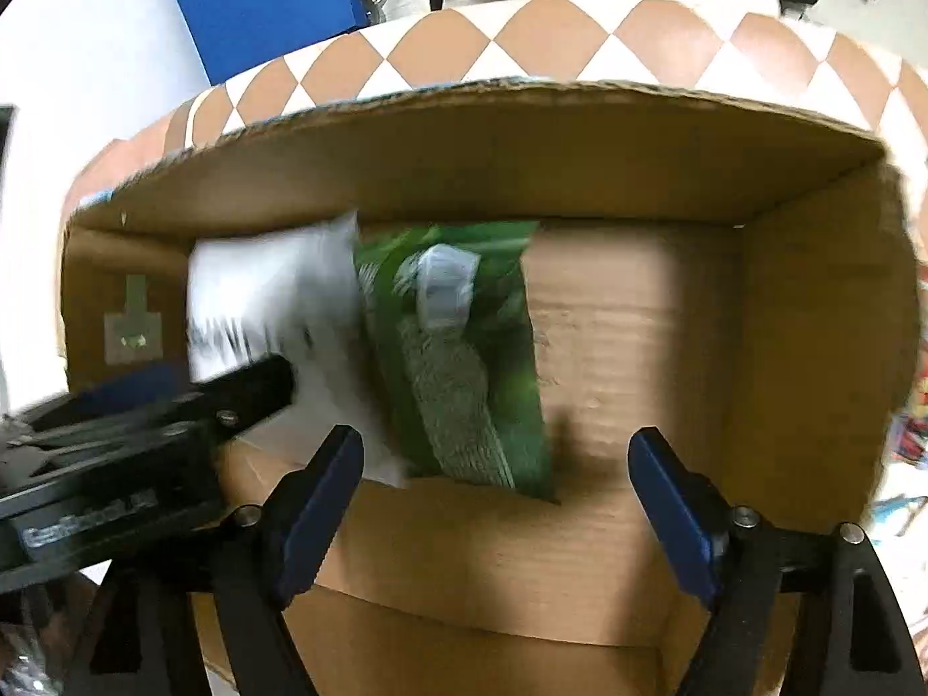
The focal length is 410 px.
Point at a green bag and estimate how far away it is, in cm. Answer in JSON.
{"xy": [451, 331], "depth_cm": 13.6}
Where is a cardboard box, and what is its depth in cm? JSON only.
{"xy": [721, 265], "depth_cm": 15.5}
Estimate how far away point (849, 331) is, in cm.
7.5
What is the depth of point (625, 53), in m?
0.16
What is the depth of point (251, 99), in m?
0.21
